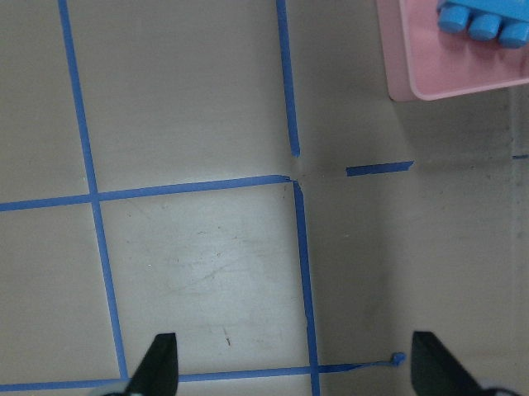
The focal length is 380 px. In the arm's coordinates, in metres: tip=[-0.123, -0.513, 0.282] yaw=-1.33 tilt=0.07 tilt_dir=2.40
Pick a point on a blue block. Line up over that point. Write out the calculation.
Blue block: at (502, 20)
Going straight down, the gripper lands at: (292, 213)
Offset right in the image ≈ 0.179 m
Offset up in the image ≈ 0.183 m
Image right, in the arm's axes = (cos(yaw), sin(yaw)) = (cos(-1.33), sin(-1.33)) = (0.238, -0.971)
Image up, in the arm's axes = (-sin(yaw), cos(yaw)) = (0.971, 0.238)
Move = offset right × image right + offset up × image up = 0.179 × (0.238, -0.971) + 0.183 × (0.971, 0.238) = (0.220, -0.130) m
Goal = tip + move = (-0.123, -0.513) + (0.220, -0.130) = (0.097, -0.643) m
Distance to move = √(0.220² + (-0.130)²) = 0.256 m
Lined up before moving (within 0.02 m)? 0.256 ≥ 0.02, so no
